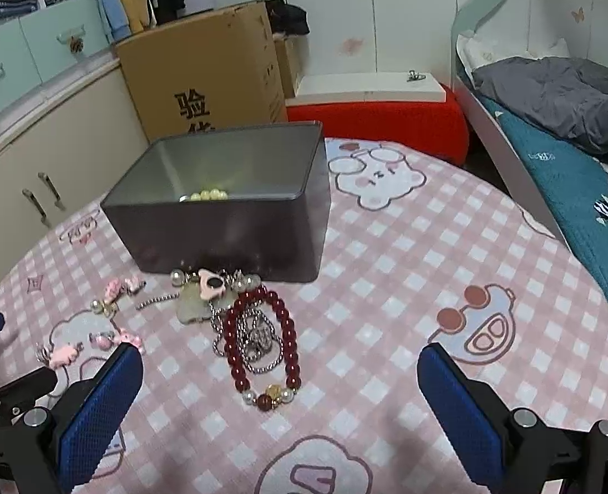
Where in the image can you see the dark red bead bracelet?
(261,350)

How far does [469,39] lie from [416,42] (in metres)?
0.258

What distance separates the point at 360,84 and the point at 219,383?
4.730 feet

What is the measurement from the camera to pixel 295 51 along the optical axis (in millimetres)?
1449

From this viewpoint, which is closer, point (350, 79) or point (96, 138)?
point (96, 138)

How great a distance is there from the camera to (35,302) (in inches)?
9.32

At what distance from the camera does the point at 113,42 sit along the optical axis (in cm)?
92.8

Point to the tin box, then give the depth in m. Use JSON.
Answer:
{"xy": [224, 200], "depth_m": 0.182}

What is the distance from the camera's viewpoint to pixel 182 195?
30.4 centimetres

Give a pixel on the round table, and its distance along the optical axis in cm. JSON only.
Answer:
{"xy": [474, 244], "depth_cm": 22.3}

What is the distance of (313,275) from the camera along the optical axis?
218 millimetres

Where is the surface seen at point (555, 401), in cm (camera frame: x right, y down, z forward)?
(14.0, 8.3, 13.7)

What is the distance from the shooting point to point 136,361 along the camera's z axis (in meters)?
0.099

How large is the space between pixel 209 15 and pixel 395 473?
40.63 inches

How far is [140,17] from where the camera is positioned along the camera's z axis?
0.949 meters

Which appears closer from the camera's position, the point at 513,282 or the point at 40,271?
the point at 513,282

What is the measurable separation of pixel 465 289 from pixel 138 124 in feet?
3.854

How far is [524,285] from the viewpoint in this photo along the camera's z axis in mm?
194

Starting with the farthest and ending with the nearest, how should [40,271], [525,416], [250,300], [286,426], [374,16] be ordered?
1. [374,16]
2. [40,271]
3. [250,300]
4. [286,426]
5. [525,416]

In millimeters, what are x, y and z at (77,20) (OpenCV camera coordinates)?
(-724, -758, 756)
